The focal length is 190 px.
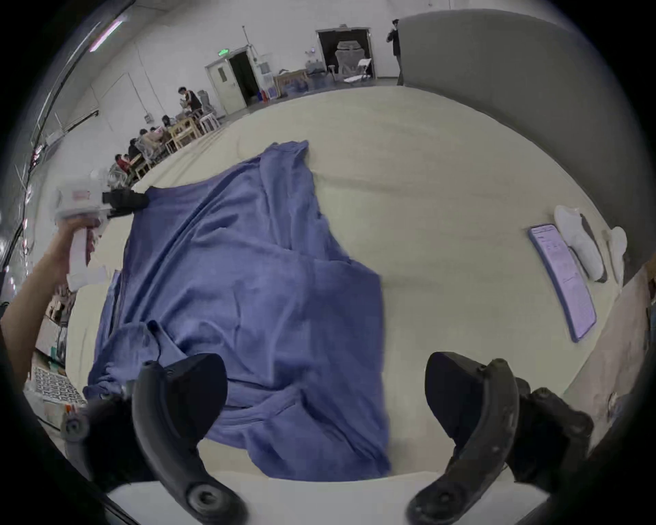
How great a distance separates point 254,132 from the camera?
54.6cm

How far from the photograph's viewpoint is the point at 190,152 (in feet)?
2.259

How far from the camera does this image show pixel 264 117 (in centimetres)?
67.3

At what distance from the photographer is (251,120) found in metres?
0.692

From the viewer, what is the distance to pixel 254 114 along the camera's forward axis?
0.816 meters

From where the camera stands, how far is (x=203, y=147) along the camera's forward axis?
64.6 cm
